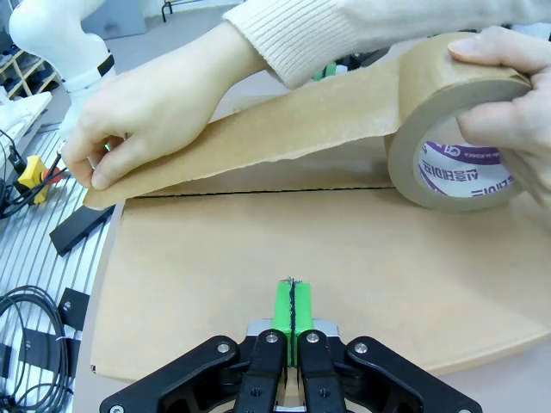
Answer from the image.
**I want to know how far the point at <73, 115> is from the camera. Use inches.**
21.2 inches from the camera.

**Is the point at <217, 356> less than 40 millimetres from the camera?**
No

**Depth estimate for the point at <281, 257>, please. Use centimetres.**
Its depth is about 16.9 centimetres.

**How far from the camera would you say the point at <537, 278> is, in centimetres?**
It's roughly 15.9 centimetres from the lens.

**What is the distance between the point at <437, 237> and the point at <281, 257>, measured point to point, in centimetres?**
The distance is about 9.7 centimetres.

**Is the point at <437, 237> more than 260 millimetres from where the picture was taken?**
No

